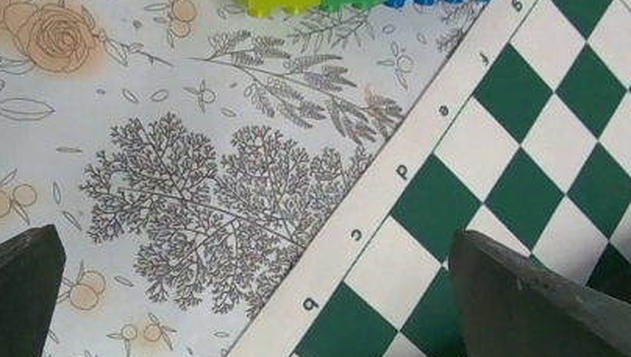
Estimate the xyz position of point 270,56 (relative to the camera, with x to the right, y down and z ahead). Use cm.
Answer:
(-2.0, -5.2, 28.6)

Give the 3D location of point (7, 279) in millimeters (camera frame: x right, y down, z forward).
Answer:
(-55, 18, 115)

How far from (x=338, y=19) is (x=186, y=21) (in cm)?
7.0

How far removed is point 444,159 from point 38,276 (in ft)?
0.731

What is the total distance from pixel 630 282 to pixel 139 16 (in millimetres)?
255

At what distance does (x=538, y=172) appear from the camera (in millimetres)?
343

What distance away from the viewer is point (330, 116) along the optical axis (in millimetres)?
297

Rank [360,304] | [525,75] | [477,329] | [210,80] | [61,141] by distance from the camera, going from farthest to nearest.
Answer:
[525,75] → [360,304] → [210,80] → [61,141] → [477,329]

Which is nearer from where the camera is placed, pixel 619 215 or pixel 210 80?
pixel 210 80

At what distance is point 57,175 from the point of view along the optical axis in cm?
24.6

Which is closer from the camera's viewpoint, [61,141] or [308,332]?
[61,141]

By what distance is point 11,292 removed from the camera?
0.384ft

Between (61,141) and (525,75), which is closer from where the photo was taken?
(61,141)

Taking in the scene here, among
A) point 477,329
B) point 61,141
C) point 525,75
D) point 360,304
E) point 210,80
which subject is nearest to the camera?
point 477,329

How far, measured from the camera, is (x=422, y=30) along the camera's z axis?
32.1 centimetres

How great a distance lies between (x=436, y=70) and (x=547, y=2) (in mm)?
80

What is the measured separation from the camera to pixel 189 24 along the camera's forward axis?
271 millimetres

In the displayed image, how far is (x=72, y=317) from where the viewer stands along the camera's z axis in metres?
0.245

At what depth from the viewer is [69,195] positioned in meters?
0.247

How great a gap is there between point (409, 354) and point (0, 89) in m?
0.204

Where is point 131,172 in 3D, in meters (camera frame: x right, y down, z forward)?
(-0.072, -0.002, 0.258)

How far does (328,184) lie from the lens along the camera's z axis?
11.59 inches

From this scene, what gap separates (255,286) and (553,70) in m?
0.192
